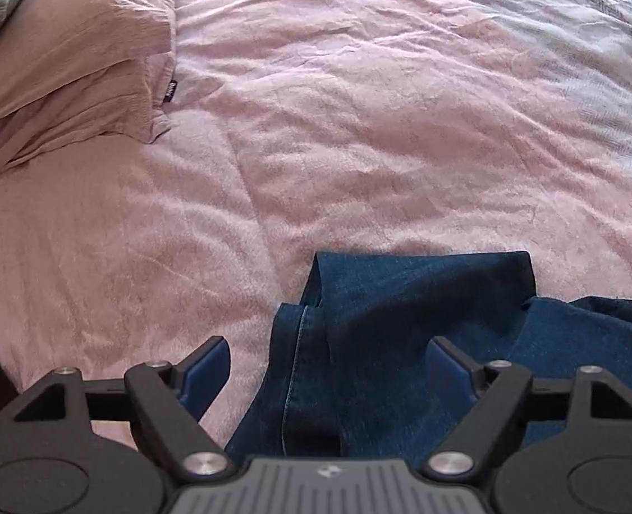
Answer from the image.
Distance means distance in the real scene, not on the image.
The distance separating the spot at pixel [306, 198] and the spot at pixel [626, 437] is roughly 347mm.
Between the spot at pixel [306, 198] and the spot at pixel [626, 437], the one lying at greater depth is the spot at pixel [306, 198].
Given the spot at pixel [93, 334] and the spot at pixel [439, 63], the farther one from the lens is the spot at pixel [439, 63].
